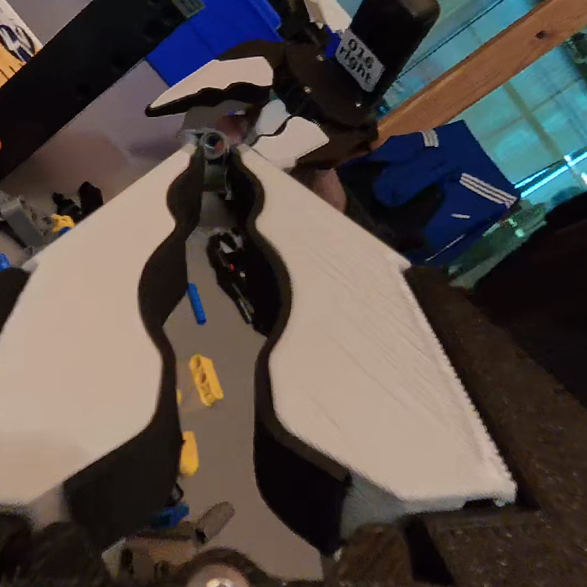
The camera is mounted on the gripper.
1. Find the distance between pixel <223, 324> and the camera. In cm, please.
Around 34.0 cm.
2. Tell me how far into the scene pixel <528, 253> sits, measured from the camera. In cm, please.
42.5 cm or so.
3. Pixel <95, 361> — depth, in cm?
Somewhere near 7.9 cm.
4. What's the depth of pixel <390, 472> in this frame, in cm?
7.1 cm or so.
